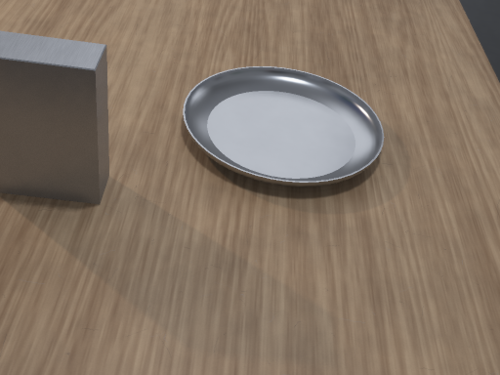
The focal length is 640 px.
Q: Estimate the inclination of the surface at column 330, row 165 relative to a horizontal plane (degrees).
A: 0 degrees
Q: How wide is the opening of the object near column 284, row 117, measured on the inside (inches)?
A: 8 in
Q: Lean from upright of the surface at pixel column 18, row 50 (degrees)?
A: 90 degrees
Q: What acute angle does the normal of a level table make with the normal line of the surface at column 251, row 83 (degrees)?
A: 21 degrees
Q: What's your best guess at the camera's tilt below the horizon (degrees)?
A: 40 degrees
